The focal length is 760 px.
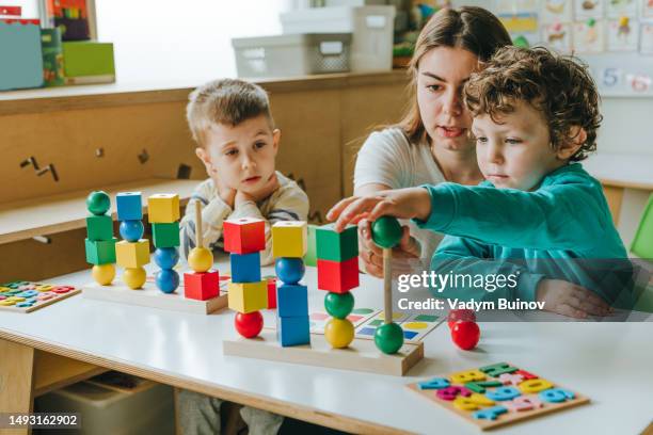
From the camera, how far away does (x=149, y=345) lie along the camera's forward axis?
121 centimetres

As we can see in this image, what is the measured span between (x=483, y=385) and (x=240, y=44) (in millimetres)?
2237

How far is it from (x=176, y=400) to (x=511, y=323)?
75 centimetres

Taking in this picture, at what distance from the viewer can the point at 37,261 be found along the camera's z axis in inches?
80.7

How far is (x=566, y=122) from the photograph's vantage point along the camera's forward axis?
4.36 ft

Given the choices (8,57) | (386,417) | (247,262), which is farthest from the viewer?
(8,57)

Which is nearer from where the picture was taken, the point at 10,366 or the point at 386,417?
the point at 386,417

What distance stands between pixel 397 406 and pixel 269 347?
0.26 metres

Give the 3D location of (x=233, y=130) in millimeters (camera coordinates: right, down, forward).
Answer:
(-219, -204, 1786)

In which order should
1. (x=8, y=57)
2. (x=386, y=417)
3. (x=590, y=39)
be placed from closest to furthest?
(x=386, y=417) < (x=8, y=57) < (x=590, y=39)

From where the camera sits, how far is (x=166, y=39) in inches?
117

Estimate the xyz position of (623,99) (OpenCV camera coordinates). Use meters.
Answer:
(1.35, -0.53, 3.45)

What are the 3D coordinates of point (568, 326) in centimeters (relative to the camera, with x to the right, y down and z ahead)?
(40, 18, 125)

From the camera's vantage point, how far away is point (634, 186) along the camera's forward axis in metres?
2.54

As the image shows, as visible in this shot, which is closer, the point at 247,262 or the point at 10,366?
the point at 247,262

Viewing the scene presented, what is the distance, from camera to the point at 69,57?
94.0 inches

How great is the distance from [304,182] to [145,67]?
0.75m

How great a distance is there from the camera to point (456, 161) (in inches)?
69.3

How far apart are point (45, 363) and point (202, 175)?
41.9 inches

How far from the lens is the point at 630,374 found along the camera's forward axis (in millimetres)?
1044

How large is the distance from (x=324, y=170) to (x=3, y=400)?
5.55 ft

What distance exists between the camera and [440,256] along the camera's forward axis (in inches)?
59.8

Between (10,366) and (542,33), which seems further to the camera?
(542,33)
